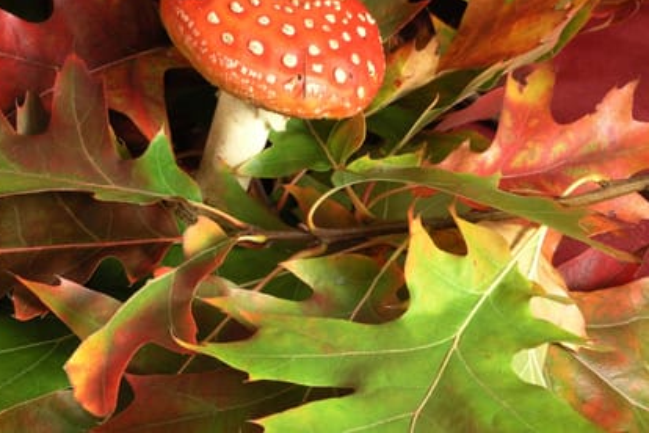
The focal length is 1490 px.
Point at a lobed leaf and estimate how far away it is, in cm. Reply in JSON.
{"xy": [146, 320], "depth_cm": 45.8}
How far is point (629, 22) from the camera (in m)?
0.627
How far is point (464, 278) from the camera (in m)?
0.469
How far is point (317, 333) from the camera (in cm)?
45.5
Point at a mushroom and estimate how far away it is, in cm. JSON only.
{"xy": [270, 46], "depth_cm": 45.5}
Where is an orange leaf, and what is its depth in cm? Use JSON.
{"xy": [513, 21], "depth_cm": 51.1}
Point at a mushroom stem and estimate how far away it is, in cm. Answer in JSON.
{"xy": [234, 138], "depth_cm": 50.4}
